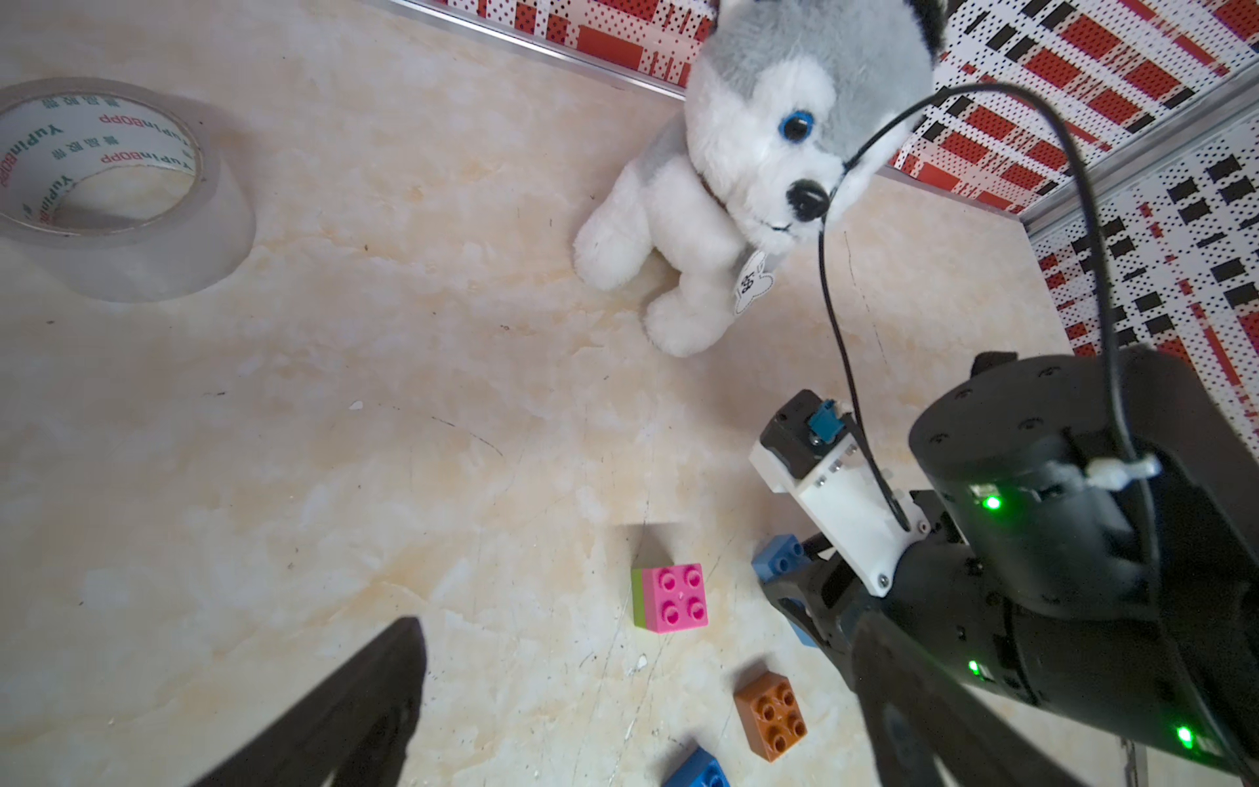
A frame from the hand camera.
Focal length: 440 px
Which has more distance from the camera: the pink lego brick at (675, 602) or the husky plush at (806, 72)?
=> The pink lego brick
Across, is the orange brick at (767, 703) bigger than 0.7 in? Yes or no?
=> Yes
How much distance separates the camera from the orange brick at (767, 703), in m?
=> Around 0.264 m
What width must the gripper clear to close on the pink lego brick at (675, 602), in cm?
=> Around 4.2 cm
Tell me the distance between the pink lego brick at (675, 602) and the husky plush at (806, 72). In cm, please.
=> Around 25.1 cm
